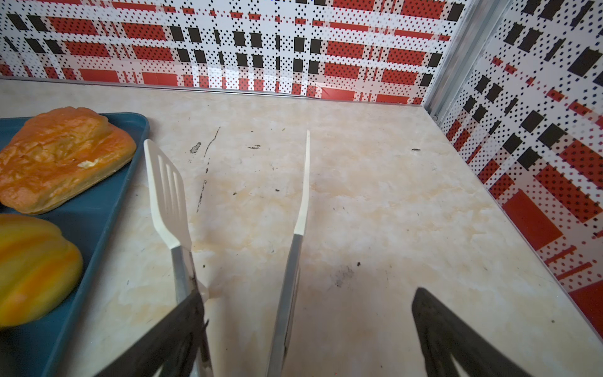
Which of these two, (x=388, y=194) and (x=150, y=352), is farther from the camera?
(x=388, y=194)

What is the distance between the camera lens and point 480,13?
13.03 inches

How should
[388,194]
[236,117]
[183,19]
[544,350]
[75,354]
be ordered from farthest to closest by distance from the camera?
[183,19], [236,117], [388,194], [544,350], [75,354]

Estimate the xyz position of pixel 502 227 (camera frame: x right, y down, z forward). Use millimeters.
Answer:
(214, 44, 230)

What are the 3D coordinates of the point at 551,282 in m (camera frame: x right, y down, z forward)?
(0.226, 0.085, 0.194)

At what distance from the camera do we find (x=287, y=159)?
277 millimetres

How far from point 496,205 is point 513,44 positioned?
0.23 metres

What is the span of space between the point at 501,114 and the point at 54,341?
1.728 feet

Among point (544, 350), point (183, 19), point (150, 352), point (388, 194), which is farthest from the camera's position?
point (183, 19)

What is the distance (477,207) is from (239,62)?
1.452 feet

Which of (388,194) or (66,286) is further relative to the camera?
(388,194)

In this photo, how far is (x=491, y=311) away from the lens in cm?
17.4

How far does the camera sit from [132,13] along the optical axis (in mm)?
354

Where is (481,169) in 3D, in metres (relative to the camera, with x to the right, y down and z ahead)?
(0.290, -0.022, 0.349)

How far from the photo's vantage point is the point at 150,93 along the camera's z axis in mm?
360

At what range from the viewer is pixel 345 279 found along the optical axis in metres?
0.18

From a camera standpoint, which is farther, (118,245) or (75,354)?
(118,245)

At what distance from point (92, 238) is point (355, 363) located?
9.10 inches

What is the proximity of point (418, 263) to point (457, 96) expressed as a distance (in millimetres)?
357

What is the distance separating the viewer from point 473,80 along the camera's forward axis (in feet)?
1.22

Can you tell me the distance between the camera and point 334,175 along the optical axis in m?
0.26

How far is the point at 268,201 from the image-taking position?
0.23 m

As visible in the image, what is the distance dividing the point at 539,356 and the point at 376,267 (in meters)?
0.12
